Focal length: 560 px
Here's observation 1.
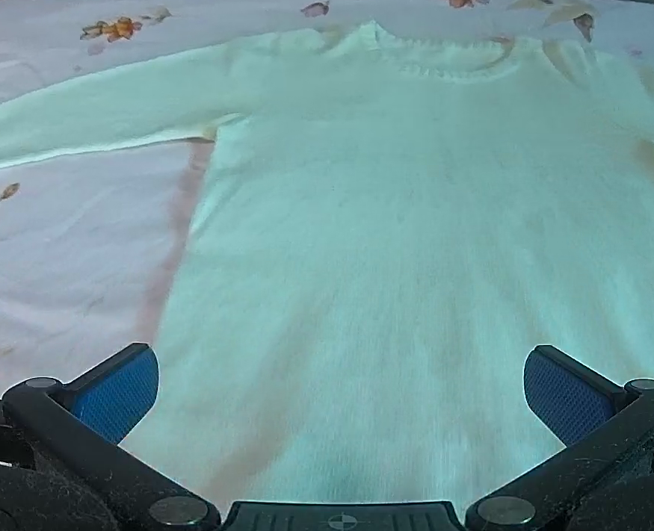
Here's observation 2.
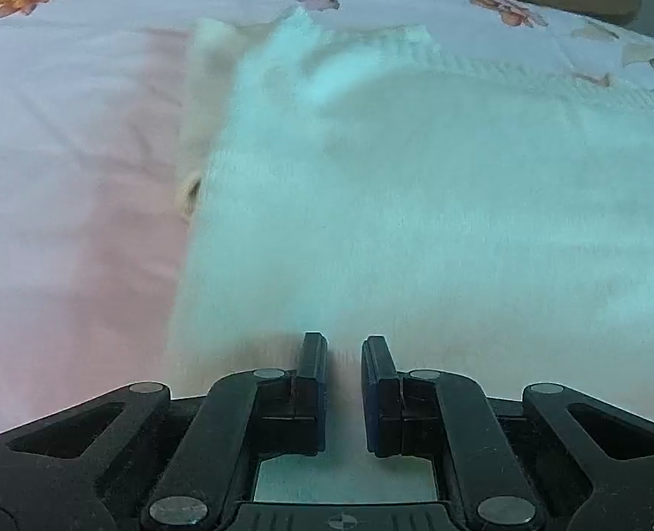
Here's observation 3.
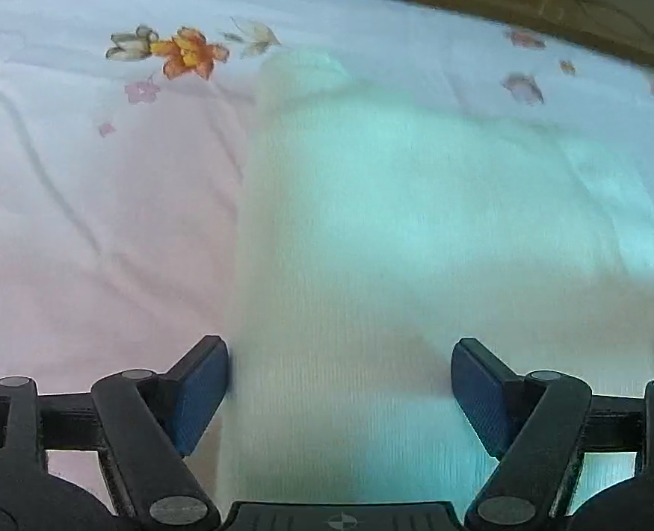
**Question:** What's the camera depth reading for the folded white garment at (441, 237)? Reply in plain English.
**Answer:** The estimated depth of the folded white garment at (441, 237) from the camera is 7.5 inches.

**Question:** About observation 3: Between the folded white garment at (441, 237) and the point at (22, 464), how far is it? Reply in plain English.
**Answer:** The actual distance between the point at (22, 464) and the folded white garment at (441, 237) is close to 6.0 inches.

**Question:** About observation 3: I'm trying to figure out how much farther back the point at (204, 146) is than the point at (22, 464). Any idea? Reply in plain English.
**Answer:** The depth offset of the point at (204, 146) relative to the point at (22, 464) is 7.4 inches.

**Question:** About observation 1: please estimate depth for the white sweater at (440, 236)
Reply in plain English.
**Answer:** The range from the camera to the white sweater at (440, 236) is 13.8 inches.

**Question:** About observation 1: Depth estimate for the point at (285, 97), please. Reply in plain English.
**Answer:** The camera sees the point at (285, 97) at a depth of 17.8 inches.

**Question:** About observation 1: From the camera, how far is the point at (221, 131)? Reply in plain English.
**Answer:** The distance between the lens and the point at (221, 131) is 16.7 inches.

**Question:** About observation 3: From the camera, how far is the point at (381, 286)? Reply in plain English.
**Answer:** The point at (381, 286) is at a depth of 6.8 inches.

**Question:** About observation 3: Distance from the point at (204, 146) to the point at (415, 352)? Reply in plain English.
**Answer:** The estimated distance from the point at (204, 146) to the point at (415, 352) is 5.9 inches.

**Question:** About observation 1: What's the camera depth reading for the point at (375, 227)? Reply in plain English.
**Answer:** The point at (375, 227) sits 14.1 inches from the camera.

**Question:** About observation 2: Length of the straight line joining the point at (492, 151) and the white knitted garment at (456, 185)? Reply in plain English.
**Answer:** The real-world distance between the point at (492, 151) and the white knitted garment at (456, 185) is approximately 1.6 inches.

